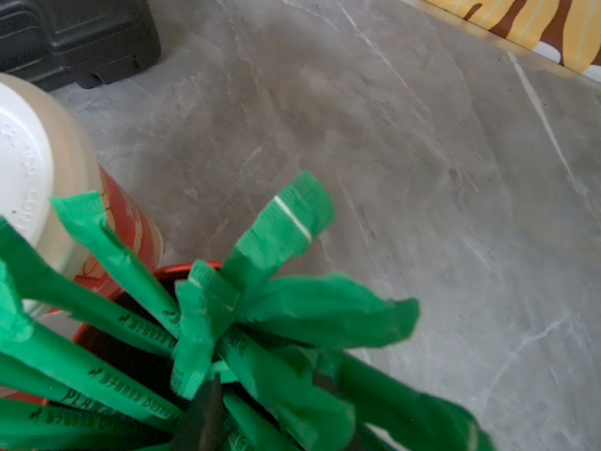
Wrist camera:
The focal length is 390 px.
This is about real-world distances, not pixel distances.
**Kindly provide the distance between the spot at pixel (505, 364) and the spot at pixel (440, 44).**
23.6 cm

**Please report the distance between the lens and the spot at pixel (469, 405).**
29.7 cm

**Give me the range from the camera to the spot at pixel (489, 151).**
32.8 cm

